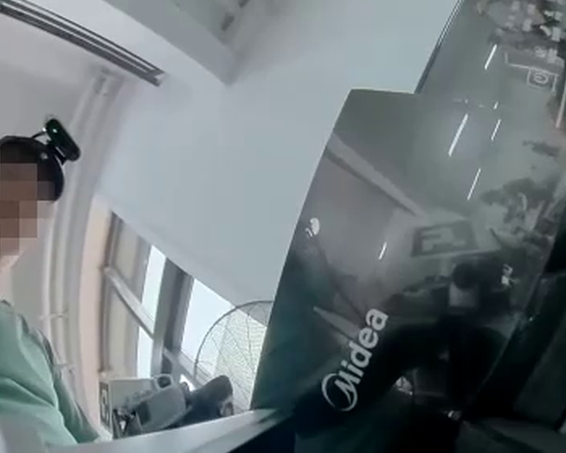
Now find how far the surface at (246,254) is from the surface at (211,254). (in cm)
about 26.3 centimetres
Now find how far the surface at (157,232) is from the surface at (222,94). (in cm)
about 95.9 centimetres
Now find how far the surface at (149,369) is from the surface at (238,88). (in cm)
about 225.5 centimetres
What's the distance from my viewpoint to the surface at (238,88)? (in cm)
about 151.4 centimetres
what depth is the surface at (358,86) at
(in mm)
about 1026 millimetres
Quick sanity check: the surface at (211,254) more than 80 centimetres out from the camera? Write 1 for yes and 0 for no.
1
